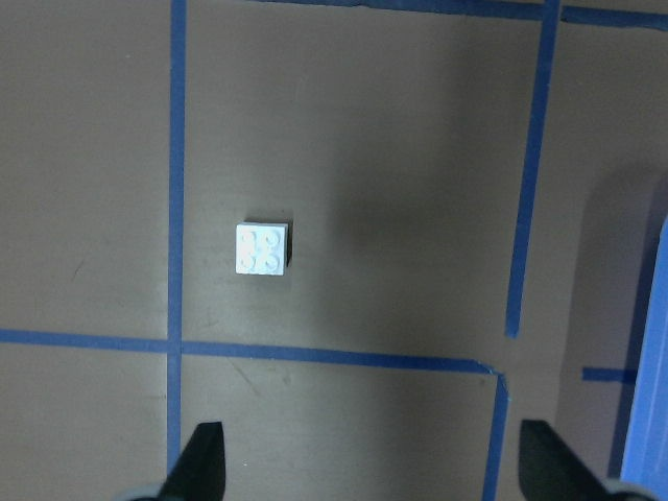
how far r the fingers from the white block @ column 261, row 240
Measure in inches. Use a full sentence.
The white block @ column 261, row 240 is located 7.3 in from the end effector's fingertips.

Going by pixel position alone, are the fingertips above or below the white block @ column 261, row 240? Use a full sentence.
In the shot, the fingertips are below the white block @ column 261, row 240.

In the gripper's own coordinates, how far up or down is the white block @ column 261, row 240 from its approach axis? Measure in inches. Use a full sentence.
The up/down move of the end effector in its own frame that lines it up with the white block @ column 261, row 240 is 1.8 in up.

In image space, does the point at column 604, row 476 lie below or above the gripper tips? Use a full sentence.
In the photo, the point at column 604, row 476 is below the gripper tips.

